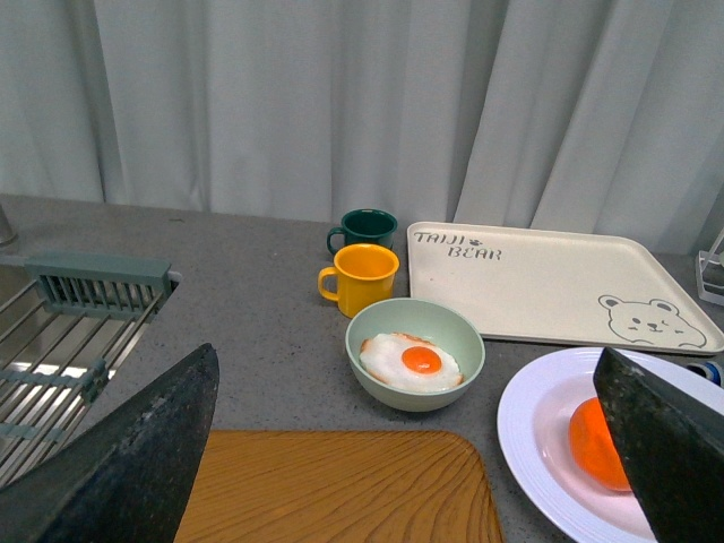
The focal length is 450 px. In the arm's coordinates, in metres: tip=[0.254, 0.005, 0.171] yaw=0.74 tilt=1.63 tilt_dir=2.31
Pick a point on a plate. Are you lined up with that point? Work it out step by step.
Plate: at (539, 402)
Going straight down, the gripper lands: below the picture
Error right in the picture ≈ 0.165 m
Error up in the picture ≈ 0.242 m
Picture right, in the arm's axes = (cos(yaw), sin(yaw)) = (cos(0.74), sin(0.74)) = (0.738, 0.674)
Picture up, in the arm's axes = (-sin(yaw), cos(yaw)) = (-0.674, 0.738)
Move = error right × picture right + error up × picture up = 0.165 × (0.738, 0.674) + 0.242 × (-0.674, 0.738) = (-0.041, 0.290) m
Target = tip + move = (0.254, 0.005) + (-0.041, 0.290) = (0.213, 0.295) m
Distance to move = √((-0.041)² + 0.290²) = 0.293 m
Lined up (within 0.02 m)? 0.293 ≥ 0.02, so no
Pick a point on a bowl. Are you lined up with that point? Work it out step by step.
Bowl: at (431, 321)
Going straight down, the gripper lands: below the picture
Error right in the picture ≈ 0.073 m
Error up in the picture ≈ 0.335 m
Picture right, in the arm's axes = (cos(yaw), sin(yaw)) = (cos(0.74), sin(0.74)) = (0.738, 0.674)
Picture up, in the arm's axes = (-sin(yaw), cos(yaw)) = (-0.674, 0.738)
Move = error right × picture right + error up × picture up = 0.073 × (0.738, 0.674) + 0.335 × (-0.674, 0.738) = (-0.172, 0.296) m
Target = tip + move = (0.254, 0.005) + (-0.172, 0.296) = (0.082, 0.301) m
Distance to move = √((-0.172)² + 0.296²) = 0.342 m
Lined up (within 0.02 m)? 0.342 ≥ 0.02, so no
